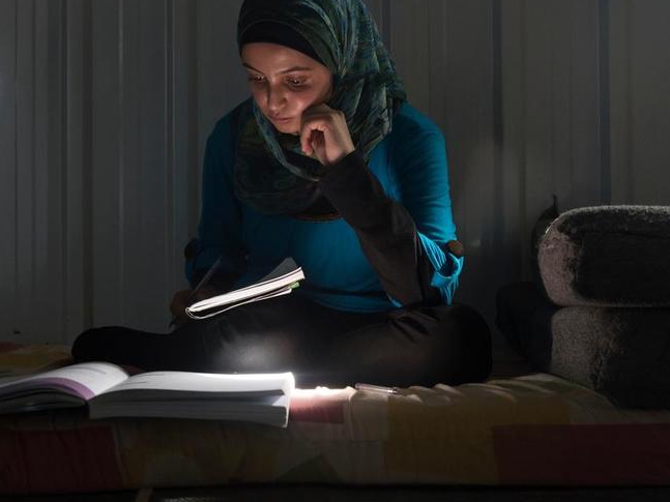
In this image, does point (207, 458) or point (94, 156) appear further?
point (94, 156)

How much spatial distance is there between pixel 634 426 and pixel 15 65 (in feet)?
6.48

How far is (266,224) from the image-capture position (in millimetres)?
1517

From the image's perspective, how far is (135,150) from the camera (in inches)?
82.0

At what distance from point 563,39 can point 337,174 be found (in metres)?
1.21

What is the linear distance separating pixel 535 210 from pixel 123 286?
1.24 meters

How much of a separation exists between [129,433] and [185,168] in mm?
1337

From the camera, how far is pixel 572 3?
2.06m

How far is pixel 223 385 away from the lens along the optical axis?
88 centimetres

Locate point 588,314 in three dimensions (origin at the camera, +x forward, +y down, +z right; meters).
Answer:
(1.04, 0.09, 0.37)

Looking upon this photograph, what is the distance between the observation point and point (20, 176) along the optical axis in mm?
2114

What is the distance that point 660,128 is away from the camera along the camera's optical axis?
2.07 m

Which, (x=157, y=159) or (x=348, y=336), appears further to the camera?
(x=157, y=159)

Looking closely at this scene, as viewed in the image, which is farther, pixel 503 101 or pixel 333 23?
pixel 503 101

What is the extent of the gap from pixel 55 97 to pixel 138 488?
5.23 ft

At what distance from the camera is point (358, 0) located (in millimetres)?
1480

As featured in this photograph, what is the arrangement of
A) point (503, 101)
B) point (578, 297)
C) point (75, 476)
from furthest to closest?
point (503, 101), point (578, 297), point (75, 476)

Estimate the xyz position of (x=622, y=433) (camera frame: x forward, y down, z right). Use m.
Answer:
(0.88, 0.22, 0.35)

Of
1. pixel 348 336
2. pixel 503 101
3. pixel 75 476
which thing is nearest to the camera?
pixel 75 476

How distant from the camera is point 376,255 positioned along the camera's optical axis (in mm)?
1201

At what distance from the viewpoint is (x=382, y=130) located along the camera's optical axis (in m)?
1.41

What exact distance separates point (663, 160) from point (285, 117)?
50.6 inches

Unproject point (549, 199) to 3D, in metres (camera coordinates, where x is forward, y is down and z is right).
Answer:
(2.06, -0.15, 0.62)
